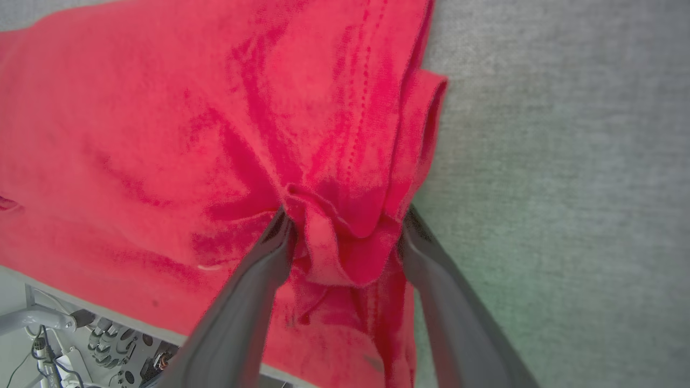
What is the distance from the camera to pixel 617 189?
0.211 ft

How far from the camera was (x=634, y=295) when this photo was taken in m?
0.07

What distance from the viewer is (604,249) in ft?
0.23

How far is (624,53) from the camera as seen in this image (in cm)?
5.8

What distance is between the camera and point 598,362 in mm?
74

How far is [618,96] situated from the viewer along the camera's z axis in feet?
0.20

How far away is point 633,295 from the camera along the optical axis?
0.07 meters

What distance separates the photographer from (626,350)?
0.07 metres

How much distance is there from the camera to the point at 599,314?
7.2 cm
